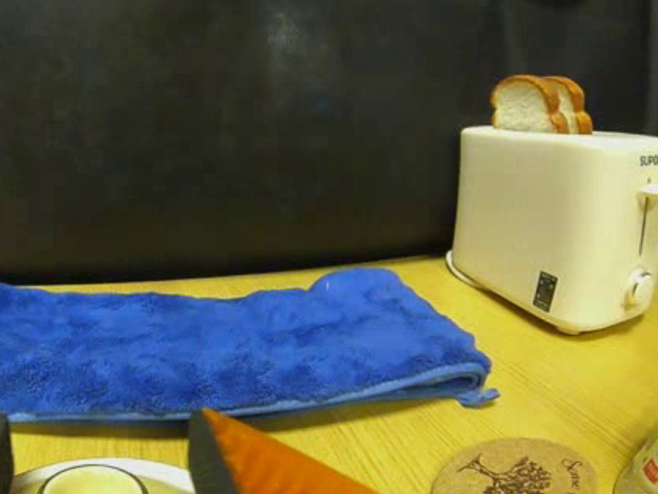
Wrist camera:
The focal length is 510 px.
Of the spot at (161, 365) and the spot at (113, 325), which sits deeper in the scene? the spot at (113, 325)
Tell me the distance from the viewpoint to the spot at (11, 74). 330 millimeters
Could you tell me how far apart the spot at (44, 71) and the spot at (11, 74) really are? 30 millimeters
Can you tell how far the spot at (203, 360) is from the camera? 251 millimeters
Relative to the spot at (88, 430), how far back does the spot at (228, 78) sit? 180 millimeters
